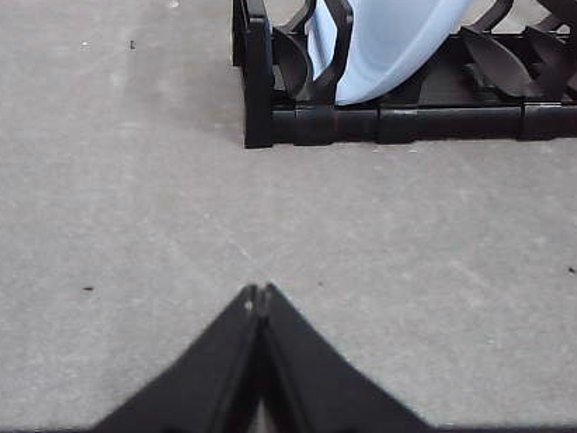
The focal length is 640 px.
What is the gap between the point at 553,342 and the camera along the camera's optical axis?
0.878ft

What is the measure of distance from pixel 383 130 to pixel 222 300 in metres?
0.15

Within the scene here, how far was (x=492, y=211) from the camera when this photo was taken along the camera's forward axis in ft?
1.08

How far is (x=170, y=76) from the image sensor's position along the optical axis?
41.4cm

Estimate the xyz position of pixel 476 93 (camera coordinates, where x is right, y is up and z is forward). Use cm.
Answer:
(12.1, 7.9, 41.2)

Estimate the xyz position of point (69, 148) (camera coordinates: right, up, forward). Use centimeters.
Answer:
(-12.0, 3.7, 34.3)

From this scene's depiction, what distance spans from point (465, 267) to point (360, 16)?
0.607 ft

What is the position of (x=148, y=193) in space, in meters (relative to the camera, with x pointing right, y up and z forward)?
(-0.071, 0.012, 0.318)

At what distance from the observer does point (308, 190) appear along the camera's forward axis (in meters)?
0.33

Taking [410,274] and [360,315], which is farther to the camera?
[410,274]

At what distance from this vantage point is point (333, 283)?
0.925 feet

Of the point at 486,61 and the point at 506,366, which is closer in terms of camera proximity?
the point at 506,366

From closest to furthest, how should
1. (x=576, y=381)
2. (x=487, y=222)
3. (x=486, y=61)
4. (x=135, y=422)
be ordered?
(x=135, y=422) → (x=576, y=381) → (x=487, y=222) → (x=486, y=61)

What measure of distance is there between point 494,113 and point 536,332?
0.15 metres

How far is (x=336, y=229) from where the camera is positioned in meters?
0.31

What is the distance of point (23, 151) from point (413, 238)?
20.9cm

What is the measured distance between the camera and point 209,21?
0.48 m

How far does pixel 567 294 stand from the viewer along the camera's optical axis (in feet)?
0.95

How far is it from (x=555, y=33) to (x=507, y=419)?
31.5cm

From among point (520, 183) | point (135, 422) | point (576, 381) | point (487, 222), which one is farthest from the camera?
point (520, 183)

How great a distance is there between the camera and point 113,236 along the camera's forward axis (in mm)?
293

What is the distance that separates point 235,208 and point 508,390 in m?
0.14

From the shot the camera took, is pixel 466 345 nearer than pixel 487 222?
Yes
